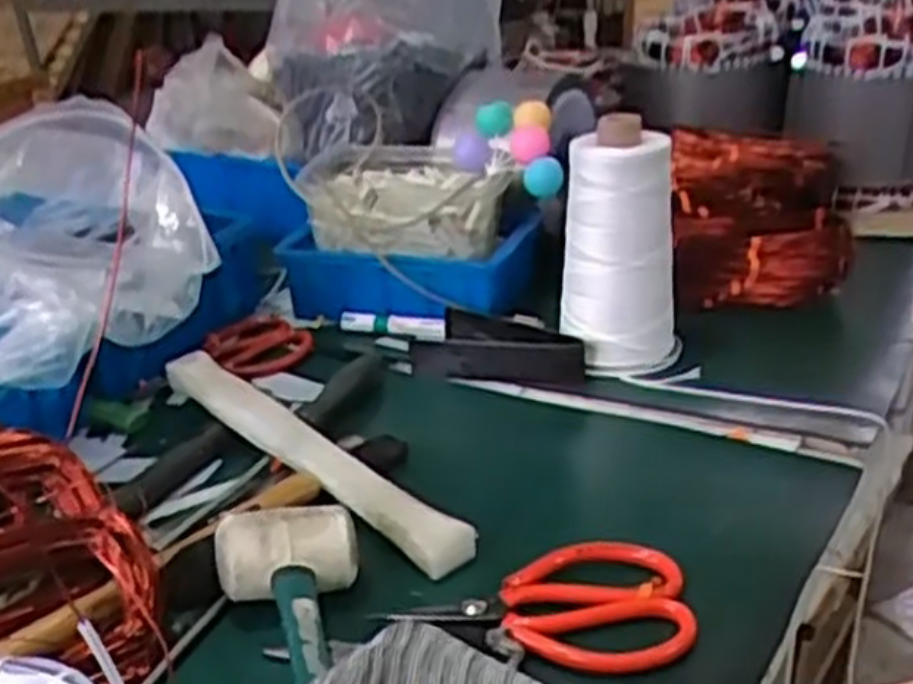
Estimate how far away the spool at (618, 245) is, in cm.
75.2
